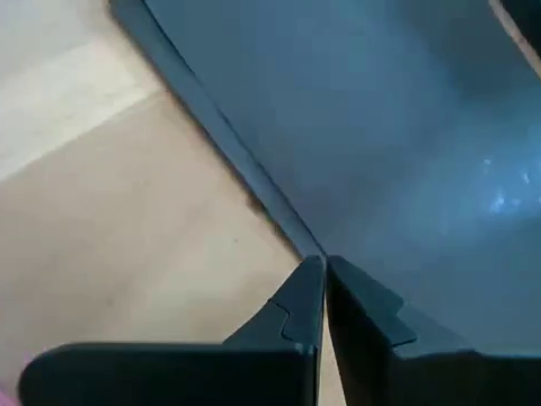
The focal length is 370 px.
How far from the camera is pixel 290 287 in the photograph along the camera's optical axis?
8.0 centimetres

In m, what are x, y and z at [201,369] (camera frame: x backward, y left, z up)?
(-0.035, 0.007, -0.016)

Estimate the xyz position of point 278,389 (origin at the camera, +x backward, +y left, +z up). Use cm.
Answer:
(-3.6, -0.1, -1.8)

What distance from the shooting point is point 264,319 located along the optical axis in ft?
0.213

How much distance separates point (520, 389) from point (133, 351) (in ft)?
0.125

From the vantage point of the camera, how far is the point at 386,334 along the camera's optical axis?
2.30 inches

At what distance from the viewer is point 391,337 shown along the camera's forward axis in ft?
0.189

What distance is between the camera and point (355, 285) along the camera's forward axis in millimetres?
79

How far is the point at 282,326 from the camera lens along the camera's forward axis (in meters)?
0.062

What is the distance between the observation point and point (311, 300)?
74 millimetres

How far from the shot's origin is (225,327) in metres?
0.106

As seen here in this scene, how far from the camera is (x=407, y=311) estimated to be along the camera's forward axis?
6.8 centimetres

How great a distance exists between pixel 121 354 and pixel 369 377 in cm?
4.1

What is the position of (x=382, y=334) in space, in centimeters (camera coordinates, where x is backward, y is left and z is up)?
(-5.9, -1.8, -2.1)
